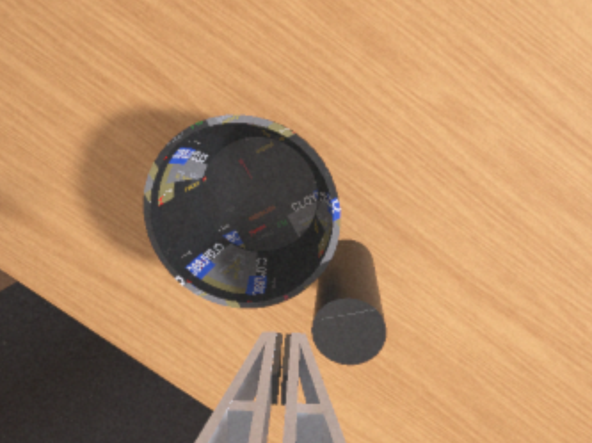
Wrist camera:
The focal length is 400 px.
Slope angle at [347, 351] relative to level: 0 deg
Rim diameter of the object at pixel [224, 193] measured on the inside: 0.10 metres
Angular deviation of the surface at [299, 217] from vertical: 89 deg
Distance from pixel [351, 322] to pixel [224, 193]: 0.12 metres
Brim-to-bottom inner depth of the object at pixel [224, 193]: 0.05 metres
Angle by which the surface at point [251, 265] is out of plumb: 17 deg
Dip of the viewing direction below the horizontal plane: 72 deg
